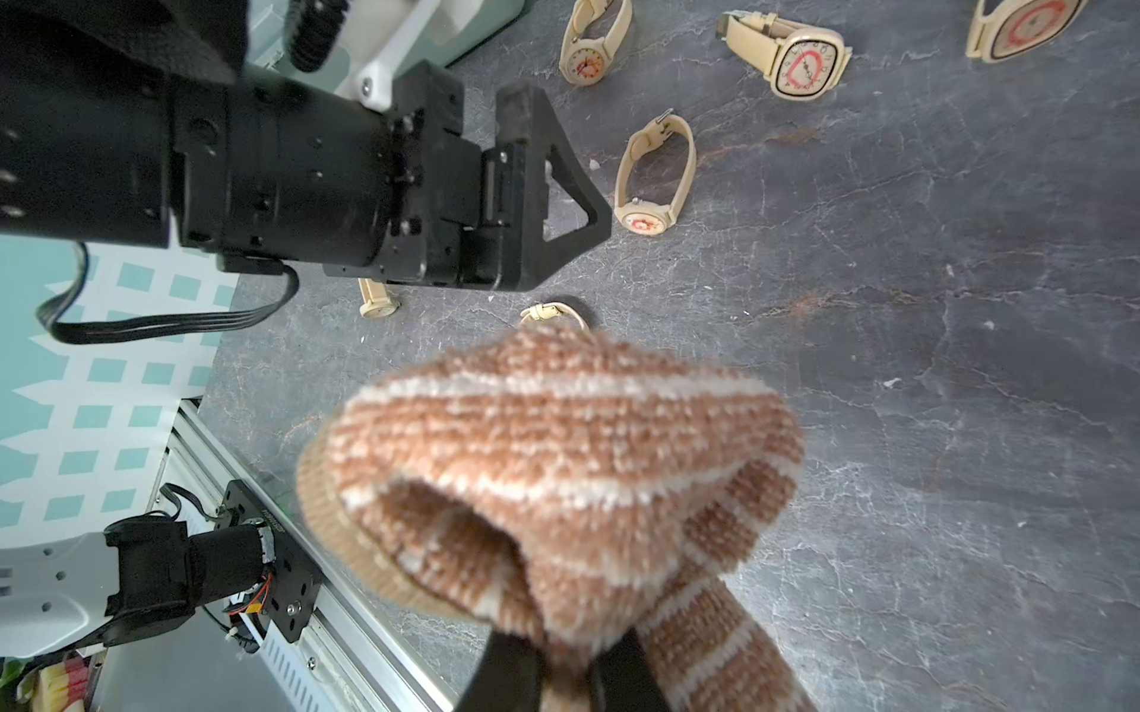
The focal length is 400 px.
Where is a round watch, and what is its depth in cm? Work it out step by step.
Pixel: (643, 216)
Endpoints: (621, 161), (692, 183)
Size in the image = √((692 - 621)² + (183 - 161)²) = 74 px
Real size ≈ 4.6 cm
Depth = focal length × real size / size in the image = 400 × 4.6 / 74 = 24.9 cm
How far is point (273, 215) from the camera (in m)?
0.13
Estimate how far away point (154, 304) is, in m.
0.49
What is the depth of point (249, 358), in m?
0.51
